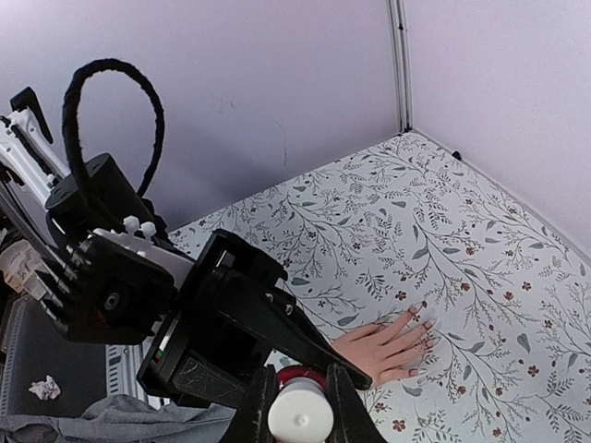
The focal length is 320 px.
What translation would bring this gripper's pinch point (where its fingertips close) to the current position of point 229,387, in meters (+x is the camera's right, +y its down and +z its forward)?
(-0.031, 0.021, 0.029)

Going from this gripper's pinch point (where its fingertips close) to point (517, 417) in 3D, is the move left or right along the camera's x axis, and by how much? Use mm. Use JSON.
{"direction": "right", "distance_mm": 278}

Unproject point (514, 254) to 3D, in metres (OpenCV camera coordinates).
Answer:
(0.373, 0.059, 0.448)

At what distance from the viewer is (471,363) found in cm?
35.0

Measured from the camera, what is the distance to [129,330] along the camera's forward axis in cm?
10.4

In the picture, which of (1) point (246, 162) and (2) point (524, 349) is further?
(1) point (246, 162)

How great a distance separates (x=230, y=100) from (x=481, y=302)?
0.614 metres

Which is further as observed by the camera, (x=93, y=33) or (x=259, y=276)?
(x=93, y=33)

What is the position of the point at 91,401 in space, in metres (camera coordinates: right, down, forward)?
(-0.359, 0.319, 0.407)

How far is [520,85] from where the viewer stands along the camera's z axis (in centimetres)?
42.9

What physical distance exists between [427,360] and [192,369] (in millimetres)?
353

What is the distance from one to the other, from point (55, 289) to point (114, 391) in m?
0.497

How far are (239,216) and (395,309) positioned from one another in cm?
39.0

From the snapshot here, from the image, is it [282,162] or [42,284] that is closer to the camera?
[42,284]

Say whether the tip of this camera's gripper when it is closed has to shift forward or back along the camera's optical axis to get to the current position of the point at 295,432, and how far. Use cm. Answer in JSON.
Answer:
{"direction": "back", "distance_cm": 3.4}

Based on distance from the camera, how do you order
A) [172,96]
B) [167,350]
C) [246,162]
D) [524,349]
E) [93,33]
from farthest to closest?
[246,162] → [172,96] → [93,33] → [524,349] → [167,350]

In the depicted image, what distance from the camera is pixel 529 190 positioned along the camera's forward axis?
20.03 inches

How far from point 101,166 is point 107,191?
0.076 feet

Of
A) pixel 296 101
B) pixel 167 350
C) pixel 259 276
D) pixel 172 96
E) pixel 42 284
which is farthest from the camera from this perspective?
pixel 296 101

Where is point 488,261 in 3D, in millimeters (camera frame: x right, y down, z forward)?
(319, 69, 454)

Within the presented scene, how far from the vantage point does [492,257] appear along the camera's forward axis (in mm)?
459

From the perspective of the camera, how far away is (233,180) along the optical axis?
755 millimetres

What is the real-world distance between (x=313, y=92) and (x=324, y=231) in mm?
336

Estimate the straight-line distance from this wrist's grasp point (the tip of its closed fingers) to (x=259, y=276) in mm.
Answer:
83

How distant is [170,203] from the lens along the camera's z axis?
72.5 cm

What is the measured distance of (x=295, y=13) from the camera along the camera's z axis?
0.569 metres

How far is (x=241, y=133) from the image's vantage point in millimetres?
695
